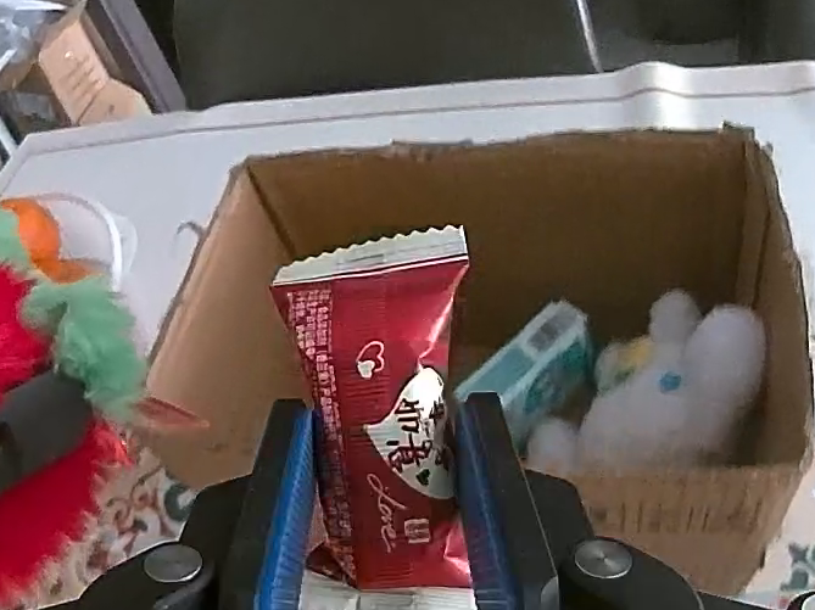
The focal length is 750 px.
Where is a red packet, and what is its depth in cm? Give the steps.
Pixel: (367, 312)
Endpoints: (368, 242), (384, 590)
Size in the image = sqrt((384 - 368)^2 + (590 - 242)^2) = 348 px
True size: about 5.9 cm
Depth = focal length * true size / size in the image = 750 * 5.9 / 348 = 12.7 cm
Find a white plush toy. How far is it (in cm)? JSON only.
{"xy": [671, 410], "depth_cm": 27.4}
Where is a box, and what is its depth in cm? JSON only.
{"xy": [603, 224], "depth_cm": 32.1}
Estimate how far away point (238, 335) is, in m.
0.337
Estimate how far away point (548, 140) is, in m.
0.300
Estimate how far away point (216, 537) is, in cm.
8.6
